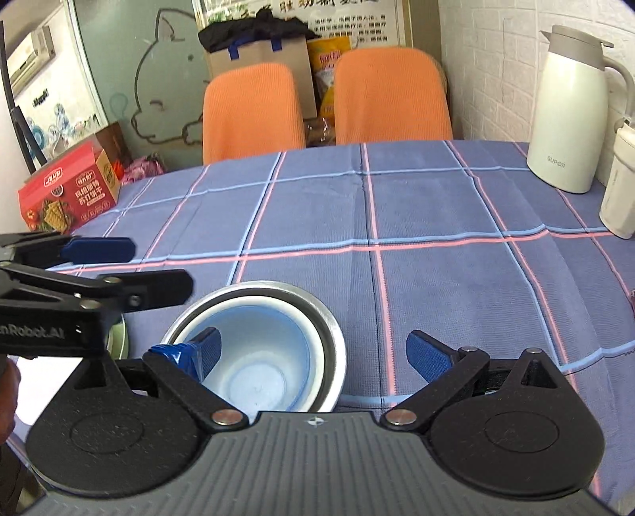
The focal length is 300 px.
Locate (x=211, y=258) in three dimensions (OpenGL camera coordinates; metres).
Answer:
(-0.124, 0.001, -0.329)

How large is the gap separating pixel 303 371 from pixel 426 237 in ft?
0.618

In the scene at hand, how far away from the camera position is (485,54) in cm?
62.4

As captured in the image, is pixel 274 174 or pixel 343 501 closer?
pixel 343 501

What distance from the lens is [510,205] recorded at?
31.5cm

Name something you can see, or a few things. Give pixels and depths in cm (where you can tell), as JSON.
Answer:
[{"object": "plate", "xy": [118, 337], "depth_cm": 23.5}, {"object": "red biscuit box", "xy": [67, 190]}]

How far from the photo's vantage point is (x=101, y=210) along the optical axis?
48.9 centimetres

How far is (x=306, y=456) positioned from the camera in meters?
0.045

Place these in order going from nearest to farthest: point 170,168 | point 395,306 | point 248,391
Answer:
point 248,391 → point 395,306 → point 170,168

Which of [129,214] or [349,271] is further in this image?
[129,214]

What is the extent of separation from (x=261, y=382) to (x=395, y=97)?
0.869 meters

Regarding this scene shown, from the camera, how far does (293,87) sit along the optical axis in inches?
30.57

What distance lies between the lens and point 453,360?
3.57 inches

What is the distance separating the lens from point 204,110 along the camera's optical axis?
2.794 ft

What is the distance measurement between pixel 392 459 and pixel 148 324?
295 millimetres

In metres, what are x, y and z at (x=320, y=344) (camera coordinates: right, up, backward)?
(0.001, -0.053, -0.179)

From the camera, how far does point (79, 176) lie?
425 millimetres

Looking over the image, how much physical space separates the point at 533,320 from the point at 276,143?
83.3cm
